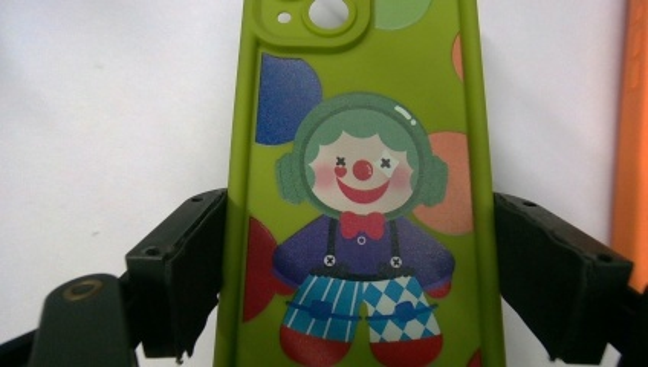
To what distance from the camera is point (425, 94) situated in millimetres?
89

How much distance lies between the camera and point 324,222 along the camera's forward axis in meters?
0.083

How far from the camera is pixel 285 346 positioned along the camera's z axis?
0.077 meters

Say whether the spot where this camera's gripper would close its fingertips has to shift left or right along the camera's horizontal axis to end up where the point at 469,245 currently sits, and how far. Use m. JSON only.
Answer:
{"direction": "right", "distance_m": 0.027}

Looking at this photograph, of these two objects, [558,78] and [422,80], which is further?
[558,78]

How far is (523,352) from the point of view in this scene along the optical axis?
110mm

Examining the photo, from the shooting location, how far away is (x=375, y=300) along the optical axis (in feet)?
0.256

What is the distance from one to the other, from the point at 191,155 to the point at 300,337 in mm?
89

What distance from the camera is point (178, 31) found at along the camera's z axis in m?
0.150

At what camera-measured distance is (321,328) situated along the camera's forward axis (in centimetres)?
7.7

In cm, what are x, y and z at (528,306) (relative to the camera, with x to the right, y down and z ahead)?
(4.4, 2.6, 7.1)

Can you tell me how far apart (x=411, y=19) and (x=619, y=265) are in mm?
76

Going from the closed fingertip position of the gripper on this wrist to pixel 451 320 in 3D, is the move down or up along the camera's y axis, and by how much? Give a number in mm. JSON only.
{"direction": "down", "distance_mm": 25}

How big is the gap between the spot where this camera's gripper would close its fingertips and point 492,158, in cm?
6.1

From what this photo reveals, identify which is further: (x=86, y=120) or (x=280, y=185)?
(x=86, y=120)

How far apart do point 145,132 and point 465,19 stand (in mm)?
125

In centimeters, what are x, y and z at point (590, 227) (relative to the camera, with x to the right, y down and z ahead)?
(9.7, 1.6, 12.0)

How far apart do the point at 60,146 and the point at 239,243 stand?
0.362 ft

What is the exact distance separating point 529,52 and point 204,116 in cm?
13.9

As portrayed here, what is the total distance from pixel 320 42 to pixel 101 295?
76 mm

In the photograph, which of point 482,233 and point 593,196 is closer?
point 482,233

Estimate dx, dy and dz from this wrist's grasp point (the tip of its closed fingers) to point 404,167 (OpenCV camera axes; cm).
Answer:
(1.2, -1.1, -2.8)

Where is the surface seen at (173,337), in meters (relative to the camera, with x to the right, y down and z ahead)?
(-0.027, 0.028, 0.060)

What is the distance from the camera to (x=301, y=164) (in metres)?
0.086

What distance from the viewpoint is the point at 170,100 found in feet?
0.464
